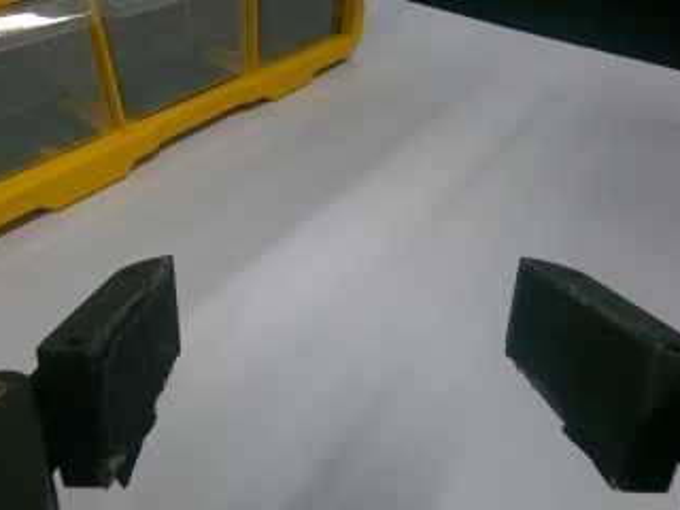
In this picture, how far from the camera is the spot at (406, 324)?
The distance from the camera to the spot at (406, 324) is 0.236 m.
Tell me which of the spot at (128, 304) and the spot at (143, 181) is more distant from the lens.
Between the spot at (128, 304) and the spot at (143, 181), the one lying at greater depth is the spot at (143, 181).
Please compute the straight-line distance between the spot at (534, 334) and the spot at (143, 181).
The vector from the spot at (534, 334) to the spot at (143, 181) has a length of 0.270 m.
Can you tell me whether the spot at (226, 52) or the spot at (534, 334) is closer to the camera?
From the camera's viewpoint, the closer of the spot at (226, 52) and the spot at (534, 334) is the spot at (534, 334).
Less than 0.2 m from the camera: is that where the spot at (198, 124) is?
no
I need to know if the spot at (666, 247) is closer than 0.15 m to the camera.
no
